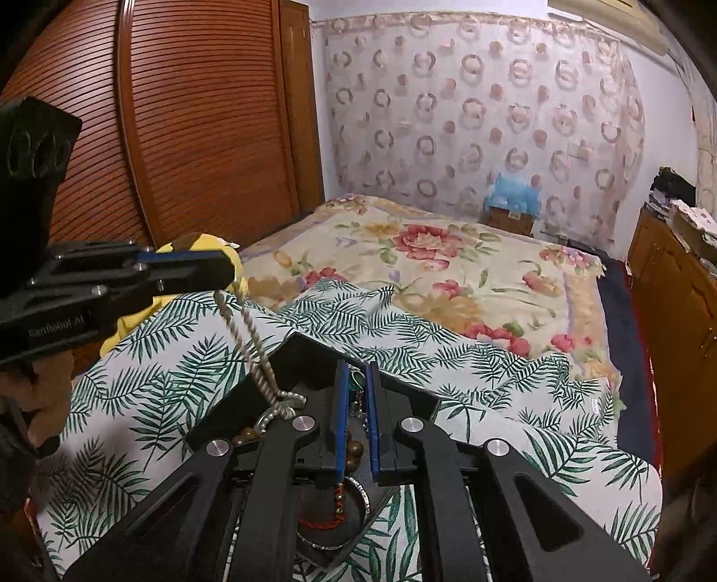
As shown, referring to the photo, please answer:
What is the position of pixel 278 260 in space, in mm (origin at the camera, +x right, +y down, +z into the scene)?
(-260, -136, 879)

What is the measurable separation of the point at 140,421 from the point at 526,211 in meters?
1.921

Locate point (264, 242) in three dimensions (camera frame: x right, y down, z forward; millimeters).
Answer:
(-342, -221, 965)

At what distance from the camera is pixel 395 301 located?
29.20 inches

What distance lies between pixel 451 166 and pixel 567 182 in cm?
81.9

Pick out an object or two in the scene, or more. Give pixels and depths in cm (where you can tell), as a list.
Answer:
- silver bangle [359, 497]
- slatted wardrobe [202, 134]: 71.8 cm
- black tray [309, 354]: 21.4 cm
- red cord [332, 515]
- pearl necklace [266, 370]
- green pendant [357, 381]

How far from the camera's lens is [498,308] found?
706mm

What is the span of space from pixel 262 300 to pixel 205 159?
563 mm

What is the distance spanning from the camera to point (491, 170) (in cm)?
153.8

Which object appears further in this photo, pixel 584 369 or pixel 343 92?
pixel 343 92

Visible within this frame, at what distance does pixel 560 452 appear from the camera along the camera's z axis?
6.04 inches

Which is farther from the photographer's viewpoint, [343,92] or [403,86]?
[343,92]

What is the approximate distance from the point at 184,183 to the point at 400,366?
0.876 meters

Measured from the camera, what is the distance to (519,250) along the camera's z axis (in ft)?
3.132

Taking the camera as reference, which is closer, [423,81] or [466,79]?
[466,79]

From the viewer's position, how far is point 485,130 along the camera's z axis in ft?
4.562

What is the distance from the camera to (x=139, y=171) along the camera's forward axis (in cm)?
57.0

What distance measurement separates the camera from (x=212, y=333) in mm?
306
